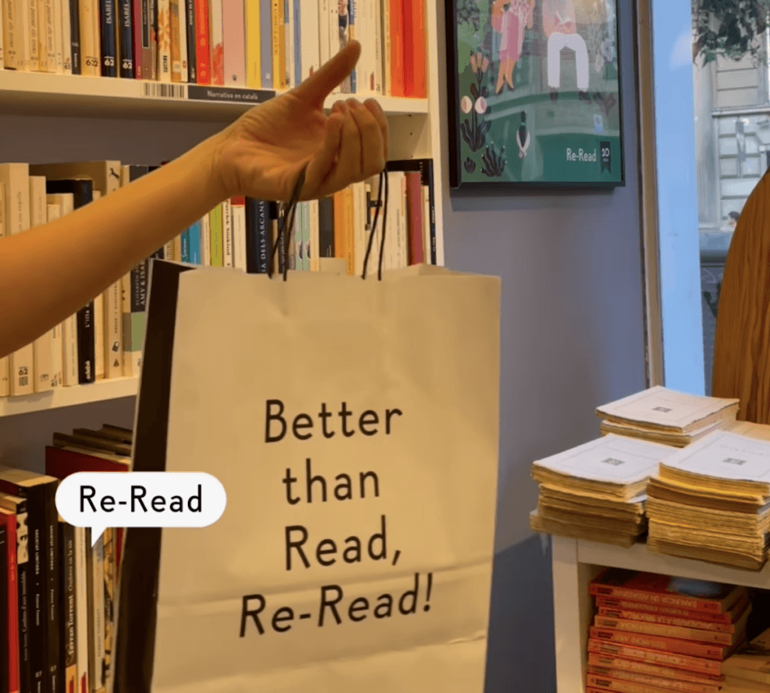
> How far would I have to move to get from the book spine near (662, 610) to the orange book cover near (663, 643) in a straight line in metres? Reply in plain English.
My estimate is 0.04 m.
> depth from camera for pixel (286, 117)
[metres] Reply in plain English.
Roughly 1.27 m from the viewpoint.
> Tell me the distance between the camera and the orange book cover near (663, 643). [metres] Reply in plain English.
Roughly 2.06 m from the viewpoint.
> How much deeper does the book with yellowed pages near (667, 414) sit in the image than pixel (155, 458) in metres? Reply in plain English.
The gap is 1.00 m.
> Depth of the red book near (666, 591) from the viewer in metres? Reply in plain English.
Roughly 2.07 m from the viewpoint.
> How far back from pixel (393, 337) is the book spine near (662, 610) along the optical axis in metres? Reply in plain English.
Depth difference is 0.80 m.
